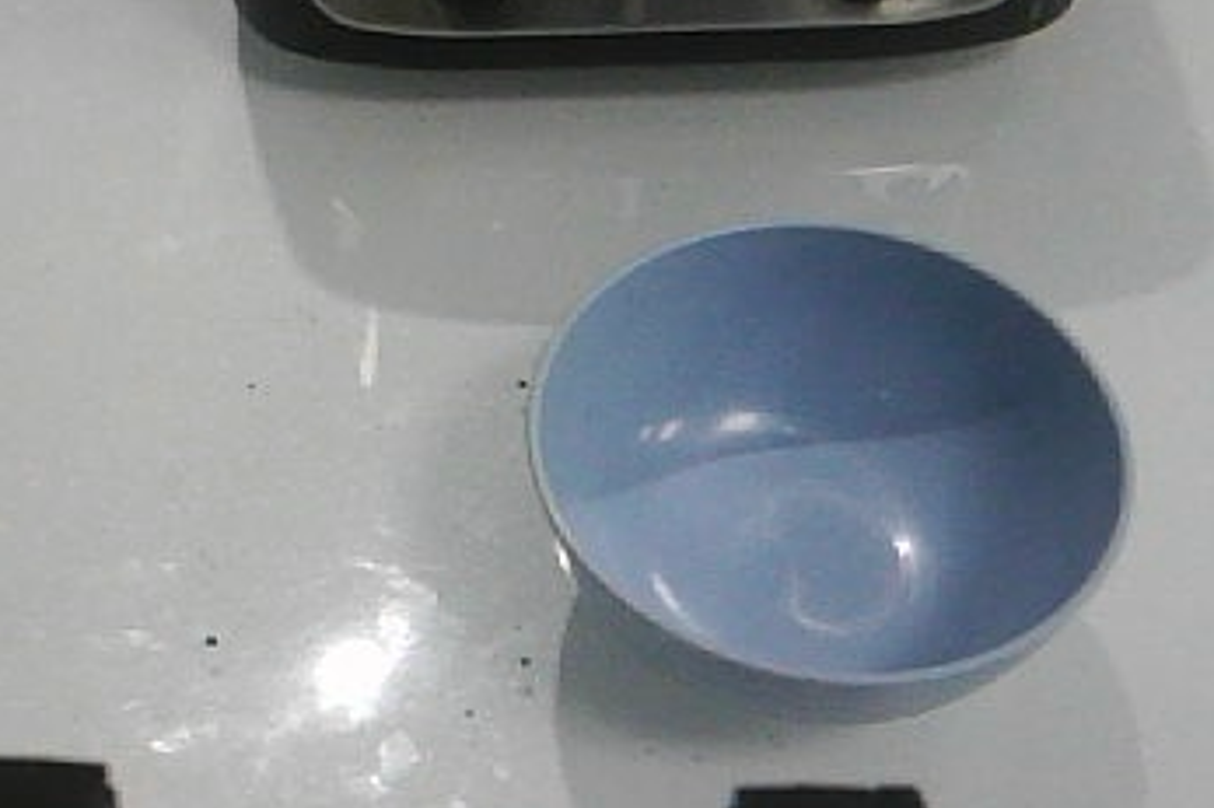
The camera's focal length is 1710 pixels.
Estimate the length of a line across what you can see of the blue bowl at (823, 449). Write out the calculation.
True span: about 13.3 cm
Edge pixels: (533, 458), (1124, 458)
Span in pixels = 1124 - 533 = 591 px
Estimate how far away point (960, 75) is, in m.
0.546
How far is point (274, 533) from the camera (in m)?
0.448
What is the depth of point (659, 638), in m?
0.371
